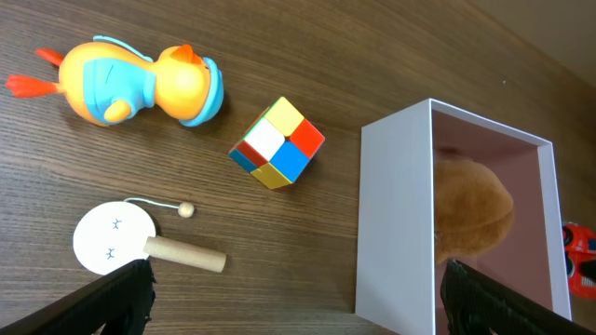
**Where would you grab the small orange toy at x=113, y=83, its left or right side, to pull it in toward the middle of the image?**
right

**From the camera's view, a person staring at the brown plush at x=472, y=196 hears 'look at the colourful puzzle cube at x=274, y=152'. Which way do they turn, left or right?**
left

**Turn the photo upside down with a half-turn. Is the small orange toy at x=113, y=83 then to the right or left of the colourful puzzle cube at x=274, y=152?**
right

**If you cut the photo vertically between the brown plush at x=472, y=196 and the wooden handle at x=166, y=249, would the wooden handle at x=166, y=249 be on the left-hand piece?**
yes

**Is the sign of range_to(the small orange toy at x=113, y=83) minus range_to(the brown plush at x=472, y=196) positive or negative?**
negative

